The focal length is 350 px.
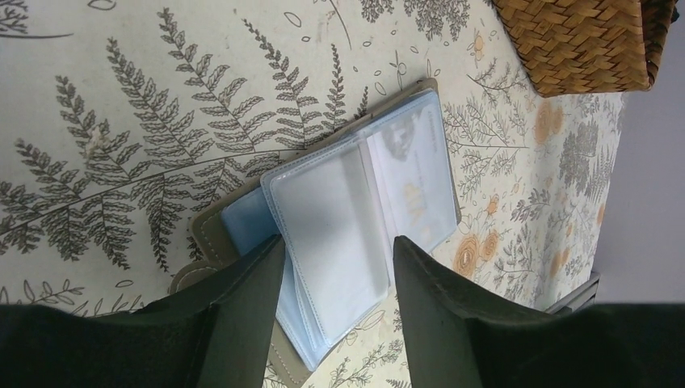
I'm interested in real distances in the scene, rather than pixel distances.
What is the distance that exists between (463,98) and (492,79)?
4.3 centimetres

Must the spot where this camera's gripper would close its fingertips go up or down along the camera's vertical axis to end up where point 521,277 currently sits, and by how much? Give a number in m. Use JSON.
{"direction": "down", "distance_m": 0.070}

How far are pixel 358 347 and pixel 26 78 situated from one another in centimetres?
19.5

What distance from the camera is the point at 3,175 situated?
93 millimetres

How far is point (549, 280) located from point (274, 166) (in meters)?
0.452

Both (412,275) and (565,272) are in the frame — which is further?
(565,272)

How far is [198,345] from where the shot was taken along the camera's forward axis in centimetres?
6.3

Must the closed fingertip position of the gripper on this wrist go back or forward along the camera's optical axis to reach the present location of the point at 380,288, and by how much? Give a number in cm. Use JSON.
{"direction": "forward", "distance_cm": 4.6}

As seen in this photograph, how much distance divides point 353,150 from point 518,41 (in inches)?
7.35

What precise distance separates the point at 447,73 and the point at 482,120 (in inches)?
2.36

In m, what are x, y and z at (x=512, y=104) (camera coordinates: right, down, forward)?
(0.142, -0.079, 0.292)

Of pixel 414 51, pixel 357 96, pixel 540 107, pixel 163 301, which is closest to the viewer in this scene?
pixel 163 301

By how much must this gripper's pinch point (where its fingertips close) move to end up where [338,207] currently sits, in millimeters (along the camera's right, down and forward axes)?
(0, -14, 15)

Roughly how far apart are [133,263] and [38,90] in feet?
0.192

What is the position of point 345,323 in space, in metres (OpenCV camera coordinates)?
(0.000, 0.066, 0.180)

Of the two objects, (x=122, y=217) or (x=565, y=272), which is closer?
(x=122, y=217)

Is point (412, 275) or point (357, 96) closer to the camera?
point (412, 275)

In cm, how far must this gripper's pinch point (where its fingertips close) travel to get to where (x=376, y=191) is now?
4.2

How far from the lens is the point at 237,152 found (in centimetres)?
13.7

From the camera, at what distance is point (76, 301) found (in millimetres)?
109

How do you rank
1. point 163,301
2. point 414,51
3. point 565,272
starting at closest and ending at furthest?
1. point 163,301
2. point 414,51
3. point 565,272

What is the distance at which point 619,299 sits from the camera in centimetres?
65.7

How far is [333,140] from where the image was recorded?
0.166m

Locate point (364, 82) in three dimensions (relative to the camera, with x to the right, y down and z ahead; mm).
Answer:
(10, -58, 175)

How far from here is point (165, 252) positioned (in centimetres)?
12.5

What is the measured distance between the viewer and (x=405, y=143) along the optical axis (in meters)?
0.187

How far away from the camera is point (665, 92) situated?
1.878 ft
